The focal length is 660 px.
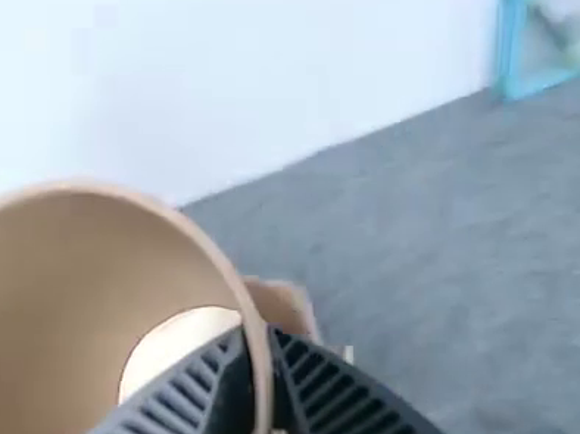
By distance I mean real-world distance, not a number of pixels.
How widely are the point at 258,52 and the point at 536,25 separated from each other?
0.281 metres

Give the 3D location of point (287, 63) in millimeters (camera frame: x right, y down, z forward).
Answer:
(-2, -128, 562)

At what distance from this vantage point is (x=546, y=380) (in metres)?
0.429

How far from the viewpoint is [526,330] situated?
1.497 ft

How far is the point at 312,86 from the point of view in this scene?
0.587 m

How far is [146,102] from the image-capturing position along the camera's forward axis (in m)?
0.529

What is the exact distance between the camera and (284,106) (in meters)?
0.588

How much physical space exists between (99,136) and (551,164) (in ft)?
1.233

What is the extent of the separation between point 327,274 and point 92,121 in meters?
0.216

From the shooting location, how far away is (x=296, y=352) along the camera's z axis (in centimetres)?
12.1

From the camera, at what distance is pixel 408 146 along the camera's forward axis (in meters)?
0.588

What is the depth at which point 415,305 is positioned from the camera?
0.475m

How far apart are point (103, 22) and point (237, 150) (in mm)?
166

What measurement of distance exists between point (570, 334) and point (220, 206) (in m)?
0.283

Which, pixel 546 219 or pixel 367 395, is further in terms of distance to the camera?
pixel 546 219

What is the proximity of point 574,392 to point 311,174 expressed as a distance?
0.877ft

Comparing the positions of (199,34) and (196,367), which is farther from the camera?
(199,34)

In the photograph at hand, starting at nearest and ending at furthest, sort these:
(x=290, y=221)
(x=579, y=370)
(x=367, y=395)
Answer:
(x=367, y=395), (x=579, y=370), (x=290, y=221)

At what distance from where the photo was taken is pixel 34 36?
458 mm

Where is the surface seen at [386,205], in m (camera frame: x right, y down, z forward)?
(0.079, -0.010, 0.542)

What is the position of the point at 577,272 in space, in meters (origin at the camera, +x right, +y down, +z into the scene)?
(0.213, 0.041, 0.488)

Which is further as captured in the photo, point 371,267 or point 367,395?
point 371,267

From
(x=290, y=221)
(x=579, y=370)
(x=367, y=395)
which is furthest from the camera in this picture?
(x=290, y=221)
